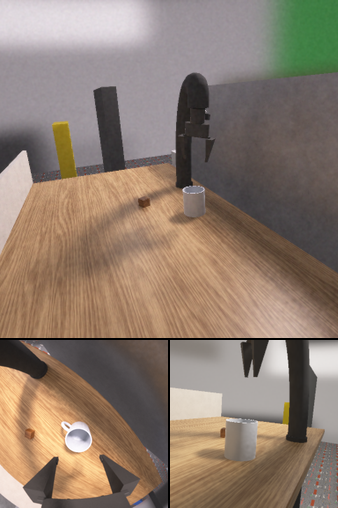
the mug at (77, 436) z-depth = 375 mm
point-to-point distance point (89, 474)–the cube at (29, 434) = 378 mm
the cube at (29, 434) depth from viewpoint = 334 mm
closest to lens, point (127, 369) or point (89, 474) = point (127, 369)
